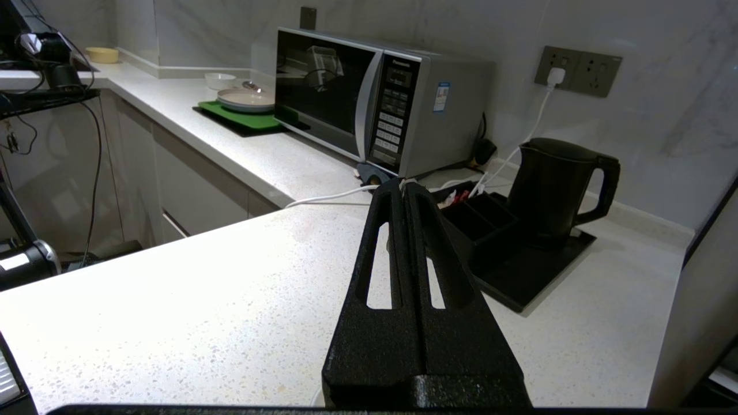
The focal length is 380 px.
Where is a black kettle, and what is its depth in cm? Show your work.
Pixel: (560, 163)
Edges: (548, 245), (574, 144)
Size in the image = sqrt((574 - 548)^2 + (245 - 144)^2) = 104 px
Real size ≈ 19.5 cm
Distance from the camera = focal length * real size / size in the image = 380 * 19.5 / 104 = 71.2 cm
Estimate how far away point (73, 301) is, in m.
0.434
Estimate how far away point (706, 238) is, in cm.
81.0
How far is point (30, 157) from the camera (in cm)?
133.8
